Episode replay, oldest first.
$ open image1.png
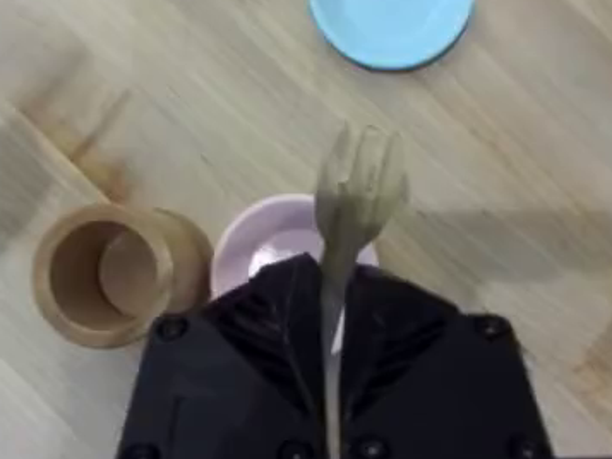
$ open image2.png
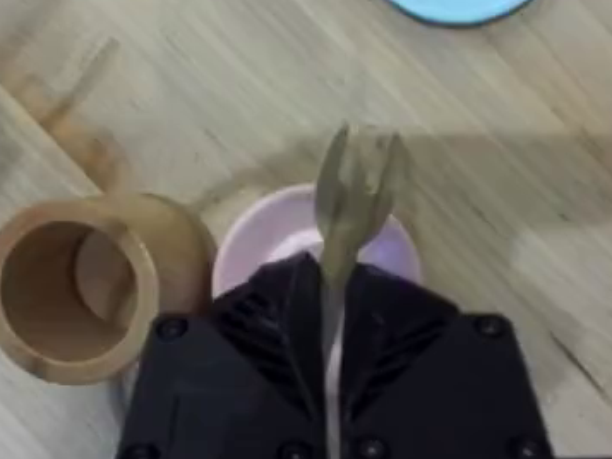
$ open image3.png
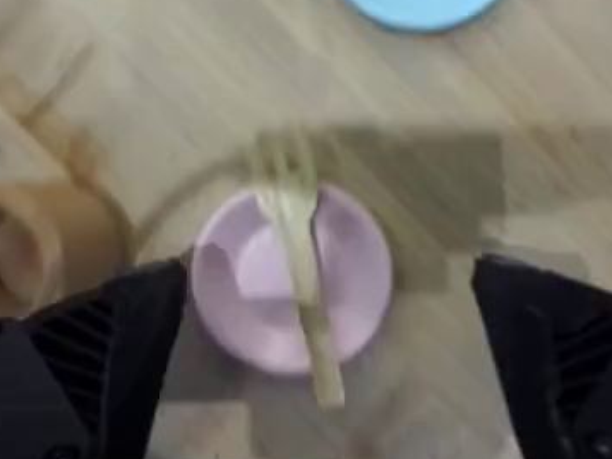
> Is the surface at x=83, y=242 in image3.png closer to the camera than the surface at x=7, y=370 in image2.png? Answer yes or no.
Yes.
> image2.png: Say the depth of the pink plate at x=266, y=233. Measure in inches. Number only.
9.4
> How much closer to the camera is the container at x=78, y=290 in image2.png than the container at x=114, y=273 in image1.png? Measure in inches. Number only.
2.1
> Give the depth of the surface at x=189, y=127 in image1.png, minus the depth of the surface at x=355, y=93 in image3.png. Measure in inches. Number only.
2.4
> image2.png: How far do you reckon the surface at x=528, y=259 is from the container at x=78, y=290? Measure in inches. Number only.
6.9
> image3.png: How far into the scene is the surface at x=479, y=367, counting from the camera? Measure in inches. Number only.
10.2
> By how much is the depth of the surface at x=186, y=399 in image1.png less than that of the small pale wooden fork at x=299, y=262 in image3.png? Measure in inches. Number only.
4.8
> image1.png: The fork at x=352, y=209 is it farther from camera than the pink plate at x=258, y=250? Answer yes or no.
No.
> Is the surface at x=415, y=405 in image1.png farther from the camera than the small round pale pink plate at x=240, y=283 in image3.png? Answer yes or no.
No.
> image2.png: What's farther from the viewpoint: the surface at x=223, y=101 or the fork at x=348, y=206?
surface at x=223, y=101
